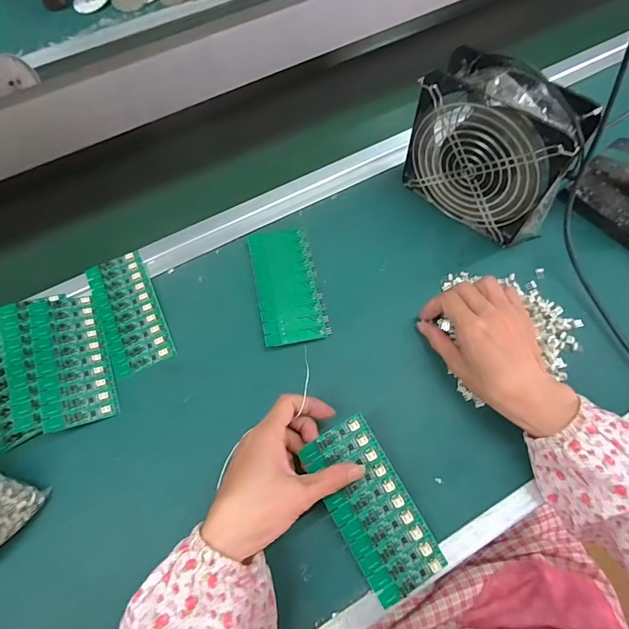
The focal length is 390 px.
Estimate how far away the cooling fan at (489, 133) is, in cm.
39.8
